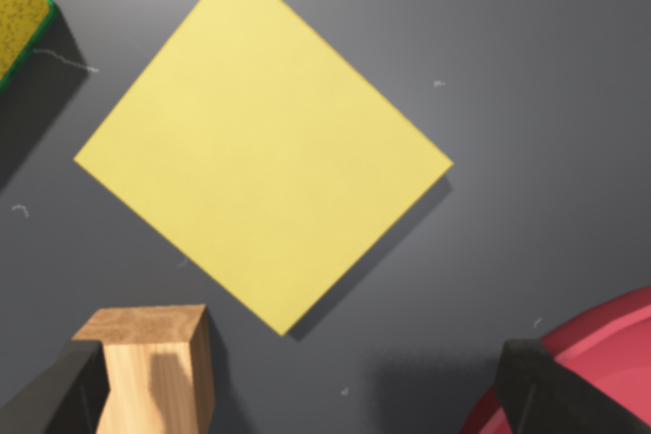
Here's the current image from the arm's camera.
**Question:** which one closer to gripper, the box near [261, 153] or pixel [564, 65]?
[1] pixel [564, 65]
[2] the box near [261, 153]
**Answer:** 2

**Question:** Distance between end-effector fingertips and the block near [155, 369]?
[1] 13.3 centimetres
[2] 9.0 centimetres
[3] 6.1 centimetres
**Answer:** 3

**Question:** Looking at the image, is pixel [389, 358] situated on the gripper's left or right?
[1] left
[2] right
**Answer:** 2

